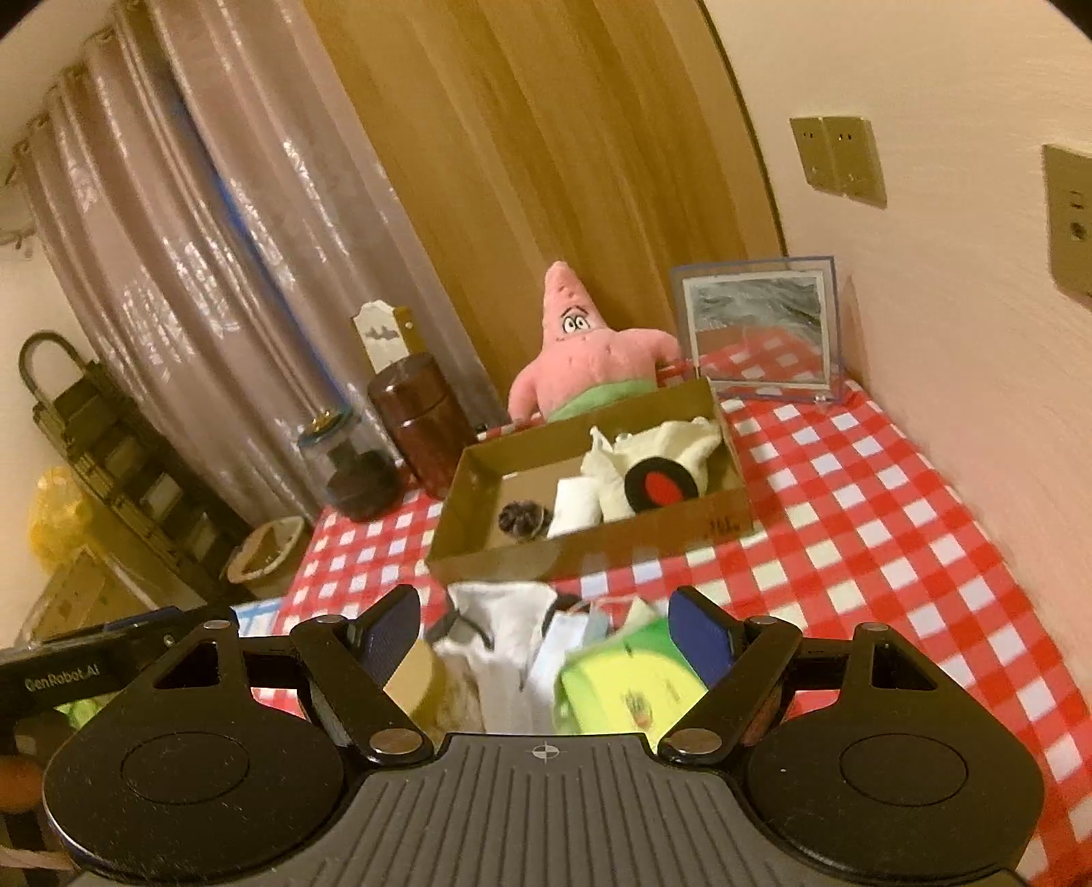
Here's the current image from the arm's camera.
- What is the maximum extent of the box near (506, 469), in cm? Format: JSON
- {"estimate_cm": 35.7}
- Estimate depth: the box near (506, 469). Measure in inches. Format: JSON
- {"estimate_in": 27.5}
